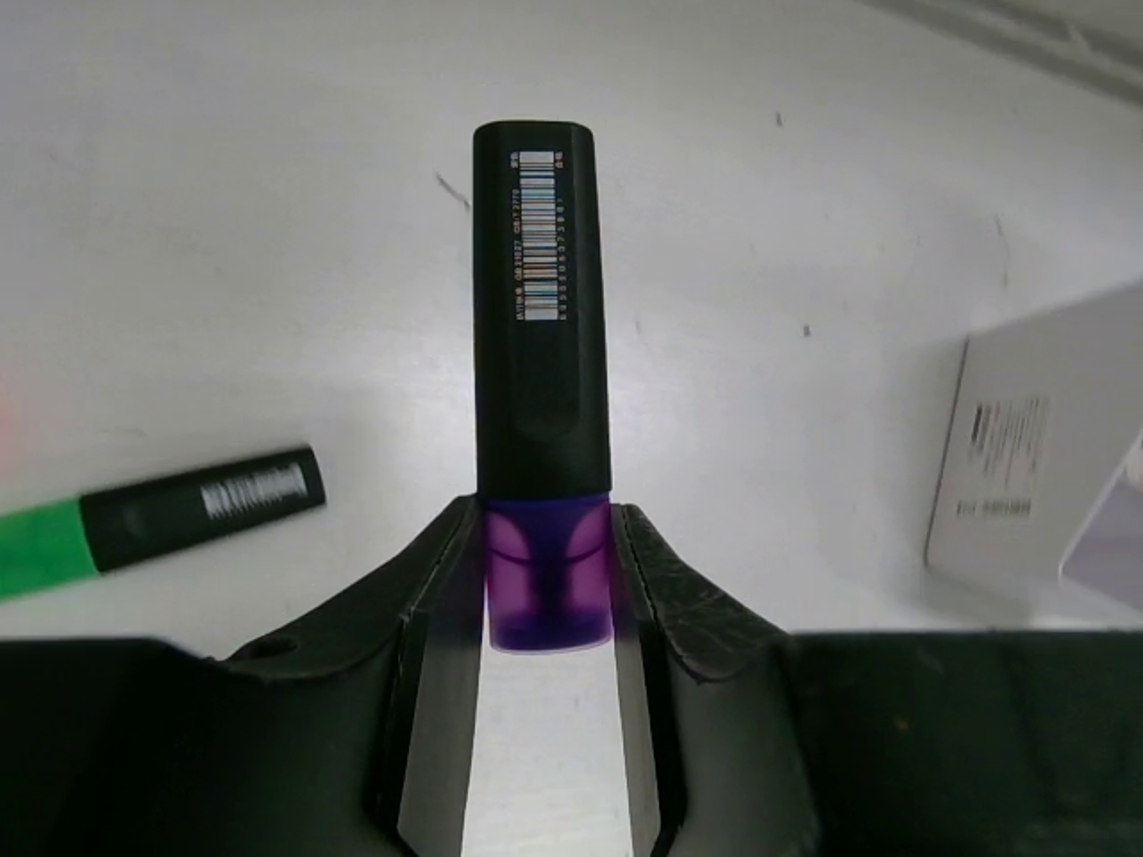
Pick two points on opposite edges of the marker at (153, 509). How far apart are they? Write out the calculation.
Physical size ≈ 2.5 cm
Edges: (146, 480), (165, 553)
Size in pixels = √((165 − 146)² + (553 − 480)²) = 75 px
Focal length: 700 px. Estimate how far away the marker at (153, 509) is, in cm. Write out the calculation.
Depth = focal length × physical size / size in pixels = 700 × 2.5 / 75 = 23.3 cm
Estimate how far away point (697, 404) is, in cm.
32.4
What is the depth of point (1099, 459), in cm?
29.6
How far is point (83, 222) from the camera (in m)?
0.241
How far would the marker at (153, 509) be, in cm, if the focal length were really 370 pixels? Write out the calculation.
Depth = focal length × physical size / size in pixels = 370 × 2.5 / 75 = 12.3 cm
